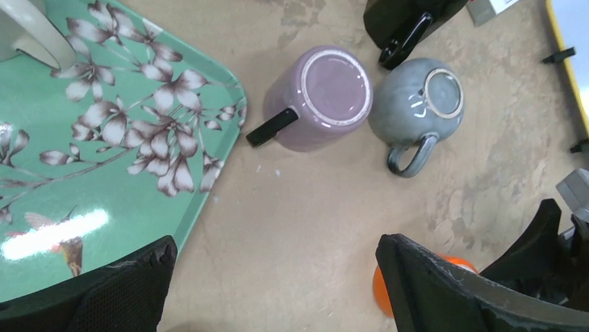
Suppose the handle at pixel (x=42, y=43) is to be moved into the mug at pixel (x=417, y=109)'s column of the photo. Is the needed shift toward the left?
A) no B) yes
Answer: A) no
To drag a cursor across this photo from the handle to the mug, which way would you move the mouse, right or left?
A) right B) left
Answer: A) right
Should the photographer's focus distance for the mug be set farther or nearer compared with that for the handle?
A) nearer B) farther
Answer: B) farther
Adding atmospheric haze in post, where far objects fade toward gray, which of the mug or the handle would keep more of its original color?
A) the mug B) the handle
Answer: B) the handle
